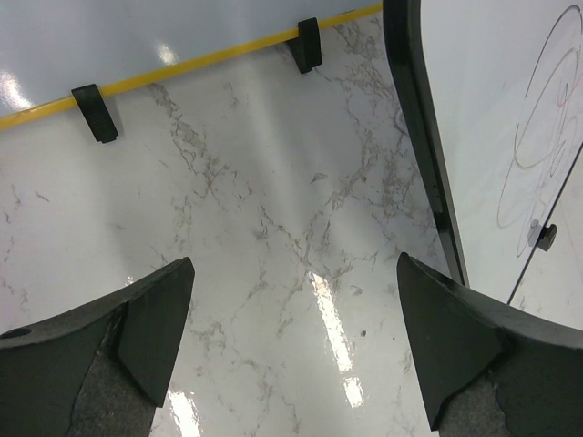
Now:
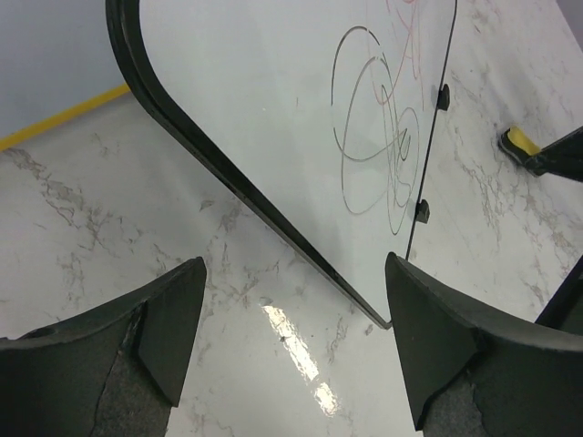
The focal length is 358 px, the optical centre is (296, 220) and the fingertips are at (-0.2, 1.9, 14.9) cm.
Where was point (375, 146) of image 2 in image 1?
[538, 154]
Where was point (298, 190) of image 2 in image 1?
[471, 189]
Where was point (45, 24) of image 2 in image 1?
out of view
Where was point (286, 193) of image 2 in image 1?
[462, 188]
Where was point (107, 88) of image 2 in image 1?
[247, 40]
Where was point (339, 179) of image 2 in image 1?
[502, 186]
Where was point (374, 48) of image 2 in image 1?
[577, 37]
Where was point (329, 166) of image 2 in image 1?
[500, 169]
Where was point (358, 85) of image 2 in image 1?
[550, 79]
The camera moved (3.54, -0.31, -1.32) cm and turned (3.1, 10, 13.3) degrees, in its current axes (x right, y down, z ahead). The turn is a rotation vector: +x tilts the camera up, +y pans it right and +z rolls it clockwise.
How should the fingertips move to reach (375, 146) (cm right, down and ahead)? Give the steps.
Match in image 1: (538, 154)
Lens distortion: small
Without the rotation = (538, 154) rotated by (-3.1, -10, -13.3) degrees = (438, 137)
Parallax in x = 438 - 375 = 63 px
Pixels from centre = 438 - 296 = 142 px
Depth = (focal length · move right - pixels from centre · move ahead) / parallax = (358 · 3.54 - 142 · (-1.32)) / 63 = (1267.32 - (-187.44)) / 63 = 1454.76 / 63 = 23.1 cm
Right of the camera = (x - centre x) · depth / focal length = (375 - 296) · 23.1 / 358 = 5.1 cm
Down from the camera = (y - centre y) · depth / focal length = (146 - 220) · 23.1 / 358 = -4.8 cm
From the fingertips = (right, down, depth) - fingertips = (5.1, -4.8, 23.1) - (-0.2, 1.9, 14.9) = (5.3, -6.7, 8.2) cm
Between the fingers? no
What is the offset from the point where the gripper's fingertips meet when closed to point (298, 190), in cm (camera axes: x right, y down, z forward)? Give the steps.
Match in image 1: (471, 189)
Lens distortion: small
Without the rotation = (471, 189) rotated by (-3.1, -10, -13.3) degrees = (390, 180)
Parallax in x = 390 - 298 = 92 px
Pixels from centre = 390 - 296 = 94 px
Depth = (focal length · move right - pixels from centre · move ahead) / parallax = (358 · 3.54 - 94 · (-1.32)) / 92 = (1267.32 - (-124.08)) / 92 = 1391.4 / 92 = 15.1 cm
Right of the camera = (x - centre x) · depth / focal length = (298 - 296) · 15.1 / 358 = 0.1 cm
Down from the camera = (y - centre y) · depth / focal length = (190 - 220) · 15.1 / 358 = -1.3 cm
From the fingertips = (right, down, depth) - fingertips = (0.1, -1.3, 15.1) - (-0.2, 1.9, 14.9) = (0.3, -3.2, 0.2) cm
Between the fingers? no
